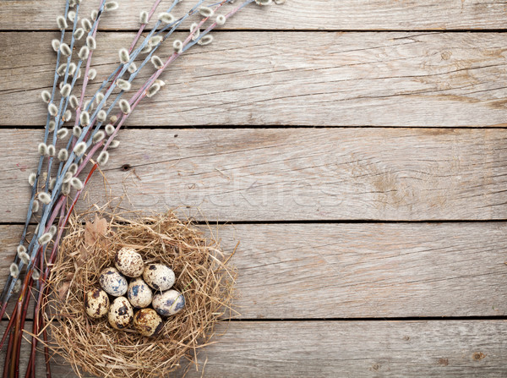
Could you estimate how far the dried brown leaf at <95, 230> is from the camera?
About 61.6 cm

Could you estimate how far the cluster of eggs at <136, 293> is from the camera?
About 60.0 cm

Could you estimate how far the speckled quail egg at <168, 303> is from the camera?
About 59.8 cm

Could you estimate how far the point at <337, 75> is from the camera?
About 65.4 cm

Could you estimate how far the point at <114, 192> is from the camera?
About 64.5 cm

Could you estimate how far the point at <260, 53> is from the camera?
About 65.2 cm

